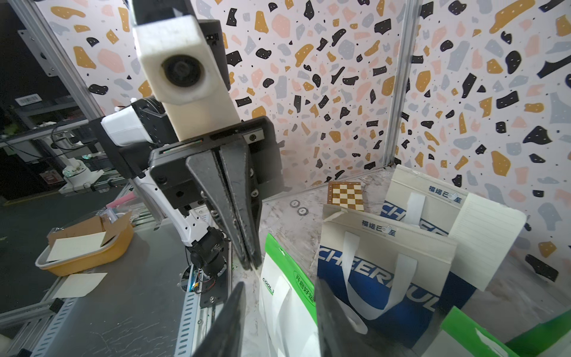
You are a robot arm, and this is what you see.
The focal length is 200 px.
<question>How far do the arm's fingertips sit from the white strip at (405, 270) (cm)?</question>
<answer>I'd put it at 30.0 cm.</answer>
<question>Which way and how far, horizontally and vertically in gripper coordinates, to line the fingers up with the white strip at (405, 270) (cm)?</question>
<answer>Shift 19.0 cm to the right and 17.1 cm down.</answer>
